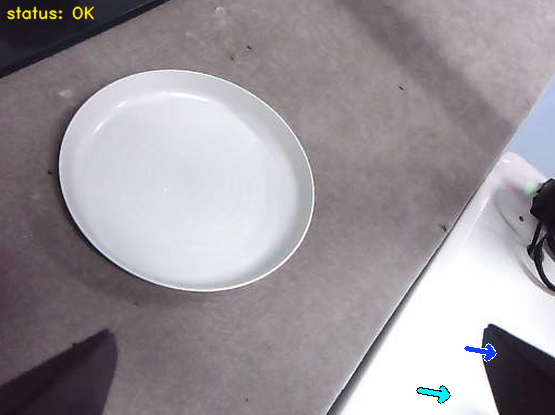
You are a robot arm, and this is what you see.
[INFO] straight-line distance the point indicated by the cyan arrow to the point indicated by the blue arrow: 30.6 cm
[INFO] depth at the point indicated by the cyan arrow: 38.2 cm
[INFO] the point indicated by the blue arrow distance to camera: 11.1 cm
